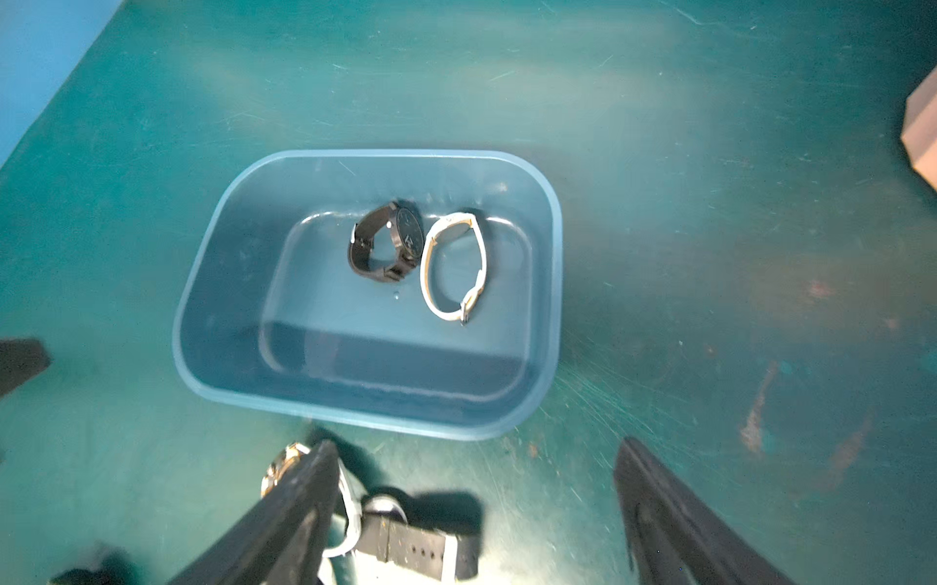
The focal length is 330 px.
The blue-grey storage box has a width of 23.8 cm.
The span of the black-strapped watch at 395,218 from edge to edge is 6.0 cm.
